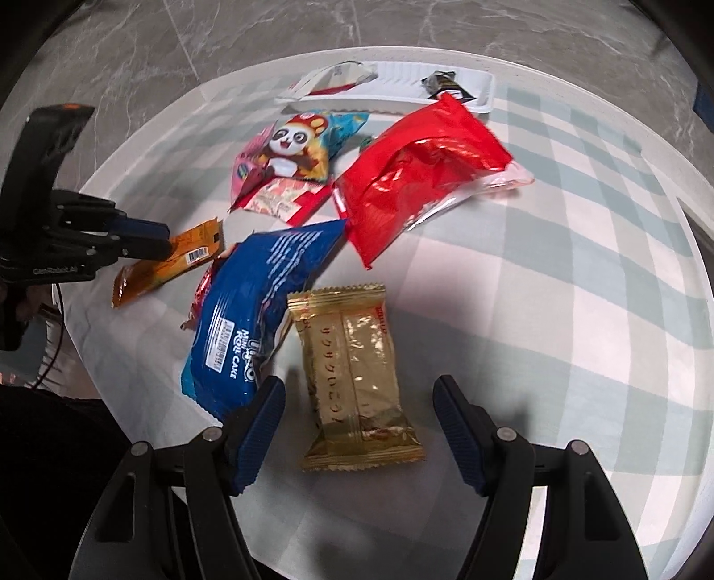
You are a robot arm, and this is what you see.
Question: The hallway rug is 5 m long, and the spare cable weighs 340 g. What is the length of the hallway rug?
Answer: 5 m

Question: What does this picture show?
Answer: Several colourful snack packets and a white tray lie on a table with a checked cloth, with black gripper parts at the bottom and left.

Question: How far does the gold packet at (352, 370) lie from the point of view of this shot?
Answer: 118 mm.

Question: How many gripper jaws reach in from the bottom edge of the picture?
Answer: Two jaws

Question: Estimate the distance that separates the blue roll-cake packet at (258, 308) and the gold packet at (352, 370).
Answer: 54 mm.

